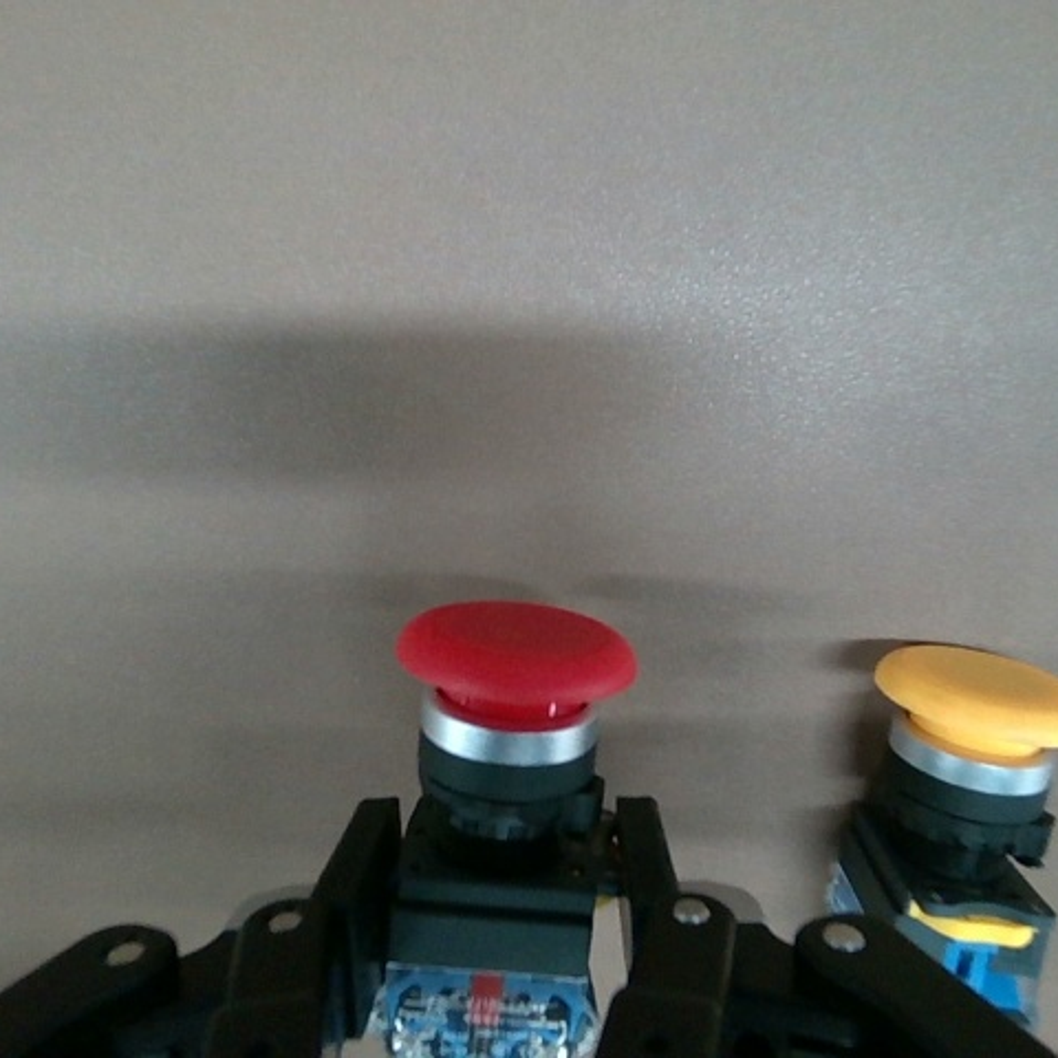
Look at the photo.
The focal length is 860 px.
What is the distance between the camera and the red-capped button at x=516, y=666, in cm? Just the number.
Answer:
13.4
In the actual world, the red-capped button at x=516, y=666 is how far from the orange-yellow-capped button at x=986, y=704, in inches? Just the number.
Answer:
3.4
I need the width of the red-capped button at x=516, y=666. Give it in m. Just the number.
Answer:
0.038
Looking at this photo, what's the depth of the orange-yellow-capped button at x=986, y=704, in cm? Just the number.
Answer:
15.3
